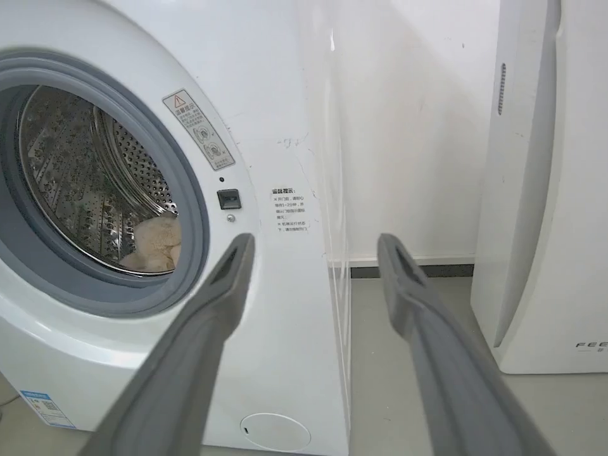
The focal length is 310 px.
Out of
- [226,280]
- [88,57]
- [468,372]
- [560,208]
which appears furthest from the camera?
[560,208]

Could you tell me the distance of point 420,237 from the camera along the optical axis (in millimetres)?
880

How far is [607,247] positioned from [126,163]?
2.814 ft

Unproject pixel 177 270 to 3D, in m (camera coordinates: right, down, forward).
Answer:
(-0.156, 0.053, 0.387)

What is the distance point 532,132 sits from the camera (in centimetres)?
42.7

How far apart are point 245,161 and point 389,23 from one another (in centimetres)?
58.2

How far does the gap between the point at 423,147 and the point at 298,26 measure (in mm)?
609

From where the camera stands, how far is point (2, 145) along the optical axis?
0.42m

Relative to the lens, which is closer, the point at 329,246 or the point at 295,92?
the point at 295,92

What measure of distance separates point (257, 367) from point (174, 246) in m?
0.29

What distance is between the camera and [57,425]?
2.013ft

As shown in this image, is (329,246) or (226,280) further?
(329,246)

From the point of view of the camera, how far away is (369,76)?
0.72 metres

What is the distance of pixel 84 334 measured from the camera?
48.3 cm

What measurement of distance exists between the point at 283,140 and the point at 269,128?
0.02 metres

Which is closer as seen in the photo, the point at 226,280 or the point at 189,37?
the point at 226,280

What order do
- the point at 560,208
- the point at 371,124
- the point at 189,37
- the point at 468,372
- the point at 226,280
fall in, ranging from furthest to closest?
1. the point at 371,124
2. the point at 560,208
3. the point at 189,37
4. the point at 226,280
5. the point at 468,372

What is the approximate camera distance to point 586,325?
51.1cm

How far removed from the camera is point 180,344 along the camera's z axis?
7.0 cm

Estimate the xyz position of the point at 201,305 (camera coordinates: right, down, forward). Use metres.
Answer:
(-0.026, 0.020, 0.080)

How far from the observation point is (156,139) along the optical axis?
1.022 ft

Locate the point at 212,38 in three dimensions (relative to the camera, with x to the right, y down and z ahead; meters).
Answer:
(-0.074, -0.153, 0.249)

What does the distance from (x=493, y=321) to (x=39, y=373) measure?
2.760 ft
